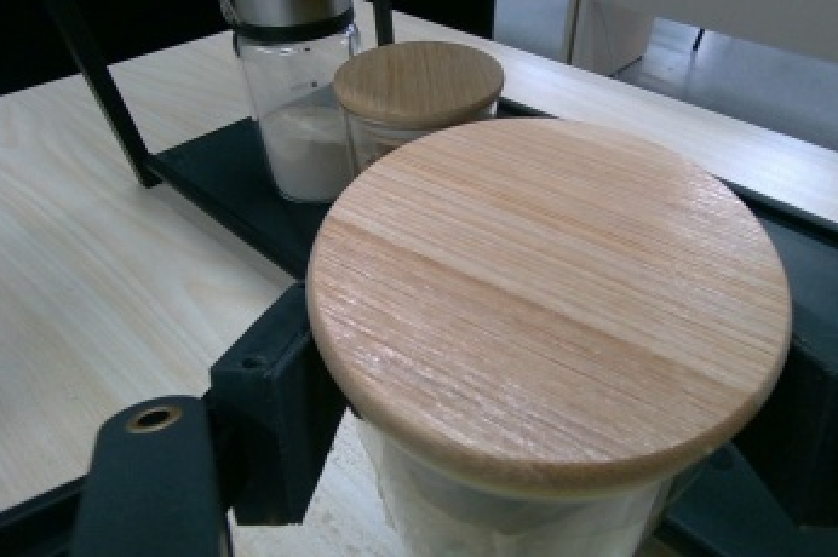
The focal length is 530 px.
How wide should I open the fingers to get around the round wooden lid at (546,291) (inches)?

The round wooden lid at (546,291): about 2.1in.

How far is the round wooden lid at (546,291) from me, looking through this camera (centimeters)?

Its depth is about 6.0cm.

